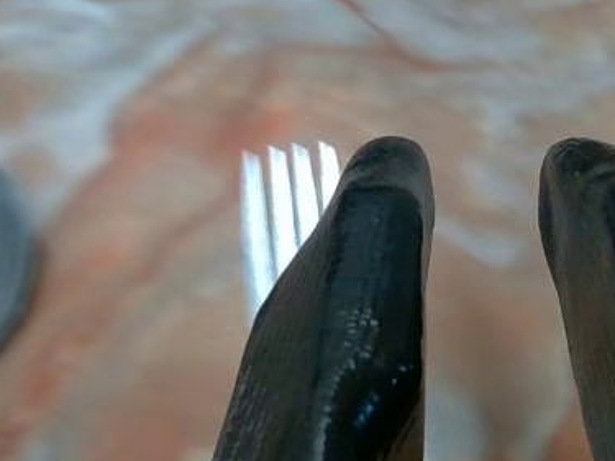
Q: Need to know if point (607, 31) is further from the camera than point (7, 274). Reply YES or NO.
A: YES.
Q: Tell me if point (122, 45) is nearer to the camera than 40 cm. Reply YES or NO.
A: YES.
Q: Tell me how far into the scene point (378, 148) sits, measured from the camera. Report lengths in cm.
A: 9.9 cm.
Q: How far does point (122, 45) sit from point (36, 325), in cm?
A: 11.6 cm.
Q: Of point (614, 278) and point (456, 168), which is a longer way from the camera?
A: Point (456, 168).
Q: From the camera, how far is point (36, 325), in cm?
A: 15.6 cm.
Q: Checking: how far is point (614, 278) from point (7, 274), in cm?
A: 13.2 cm.
